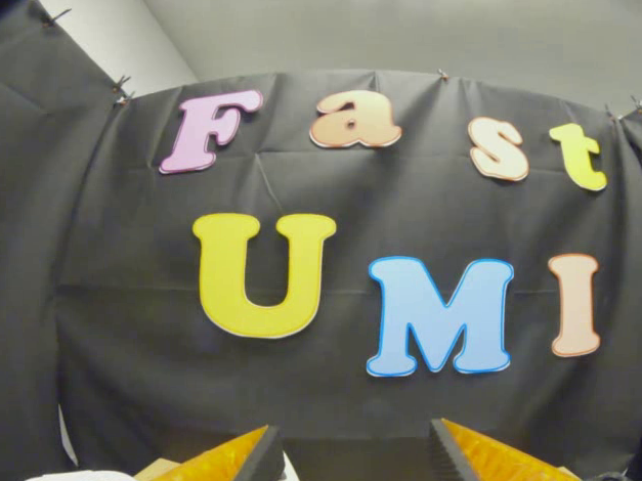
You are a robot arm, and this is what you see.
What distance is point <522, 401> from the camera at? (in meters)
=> That's 0.432 m.
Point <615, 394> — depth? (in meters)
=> Roughly 0.406 m from the viewpoint.
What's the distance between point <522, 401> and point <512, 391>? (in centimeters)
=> They're about 3.8 cm apart.
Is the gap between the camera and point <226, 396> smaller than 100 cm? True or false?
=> True.
